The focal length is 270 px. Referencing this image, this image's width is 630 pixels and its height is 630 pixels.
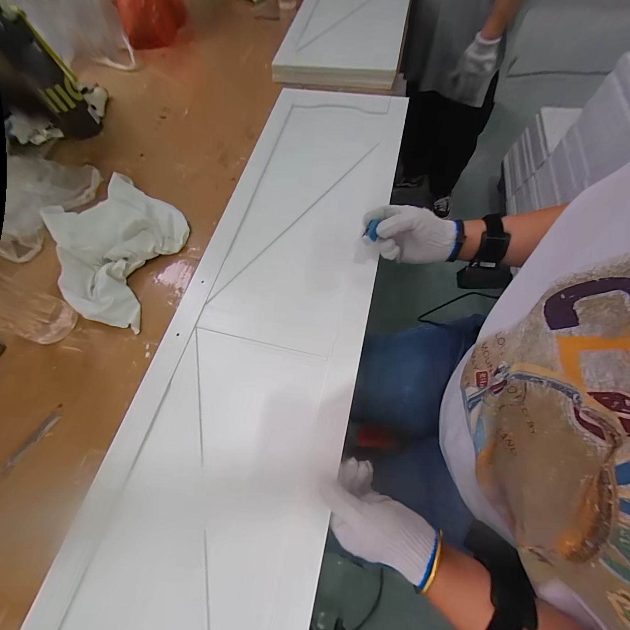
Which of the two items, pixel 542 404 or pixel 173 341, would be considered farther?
pixel 173 341

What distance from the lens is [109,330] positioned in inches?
17.20

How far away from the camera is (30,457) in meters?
0.368

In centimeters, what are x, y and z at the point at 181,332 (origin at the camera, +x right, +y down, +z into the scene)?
(-20.6, 2.7, 41.7)

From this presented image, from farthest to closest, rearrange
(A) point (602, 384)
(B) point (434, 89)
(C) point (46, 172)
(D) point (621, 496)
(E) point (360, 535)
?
(B) point (434, 89)
(C) point (46, 172)
(E) point (360, 535)
(A) point (602, 384)
(D) point (621, 496)

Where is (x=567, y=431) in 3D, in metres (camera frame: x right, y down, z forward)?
(0.191, 0.088, 0.204)

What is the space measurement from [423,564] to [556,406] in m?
0.200

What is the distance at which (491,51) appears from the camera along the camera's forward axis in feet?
2.801

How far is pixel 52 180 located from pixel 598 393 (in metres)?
0.906

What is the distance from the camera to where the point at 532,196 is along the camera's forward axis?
1.324 meters

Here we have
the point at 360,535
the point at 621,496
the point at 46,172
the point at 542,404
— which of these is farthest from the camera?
the point at 46,172

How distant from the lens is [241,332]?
16.31 inches

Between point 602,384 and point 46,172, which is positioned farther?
point 46,172

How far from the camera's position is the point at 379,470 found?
0.431m

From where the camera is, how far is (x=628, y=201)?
0.642 ft

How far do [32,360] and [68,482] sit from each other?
202mm

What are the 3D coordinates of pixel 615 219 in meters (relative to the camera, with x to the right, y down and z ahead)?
(0.221, -0.070, 0.199)

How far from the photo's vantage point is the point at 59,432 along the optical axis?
1.255 feet

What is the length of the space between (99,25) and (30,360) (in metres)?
1.063

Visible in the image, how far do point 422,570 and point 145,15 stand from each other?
130.7 cm

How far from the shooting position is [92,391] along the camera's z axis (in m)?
0.407

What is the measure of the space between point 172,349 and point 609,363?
46.8 centimetres

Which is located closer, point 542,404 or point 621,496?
point 621,496
